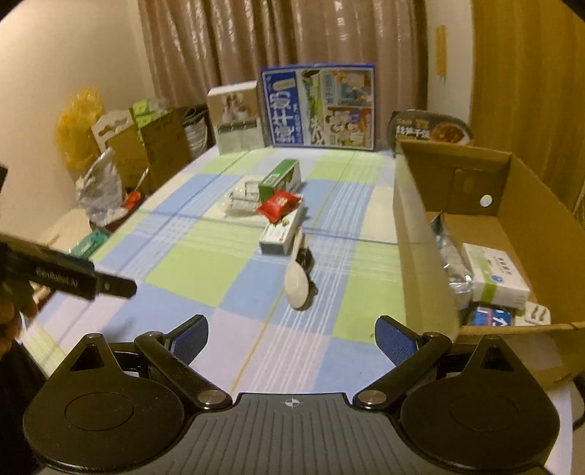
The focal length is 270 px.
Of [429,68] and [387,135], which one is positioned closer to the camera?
[387,135]

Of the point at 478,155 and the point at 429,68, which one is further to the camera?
the point at 429,68

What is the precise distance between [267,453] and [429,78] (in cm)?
149.1

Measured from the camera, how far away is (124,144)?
1.050m

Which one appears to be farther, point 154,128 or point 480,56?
point 154,128

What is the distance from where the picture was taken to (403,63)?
105.4 cm

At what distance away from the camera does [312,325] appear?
0.964 ft

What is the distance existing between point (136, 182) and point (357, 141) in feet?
3.468

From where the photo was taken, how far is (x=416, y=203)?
0.237 m

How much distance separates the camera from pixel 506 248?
1.101 ft

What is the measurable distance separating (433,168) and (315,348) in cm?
31.7

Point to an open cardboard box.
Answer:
(527, 205)

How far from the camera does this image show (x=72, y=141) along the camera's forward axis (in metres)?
1.046

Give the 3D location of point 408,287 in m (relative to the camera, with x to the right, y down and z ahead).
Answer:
(0.128, 0.038, 0.279)

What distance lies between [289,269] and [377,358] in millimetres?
152

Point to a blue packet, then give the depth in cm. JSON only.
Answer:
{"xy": [492, 317], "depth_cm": 22.5}

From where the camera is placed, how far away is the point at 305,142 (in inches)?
26.27

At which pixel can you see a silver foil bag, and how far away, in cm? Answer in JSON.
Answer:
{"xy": [452, 256], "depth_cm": 26.1}

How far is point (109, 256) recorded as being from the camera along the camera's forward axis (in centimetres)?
43.3

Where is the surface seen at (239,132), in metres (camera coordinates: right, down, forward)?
(-0.138, -0.320, 0.673)
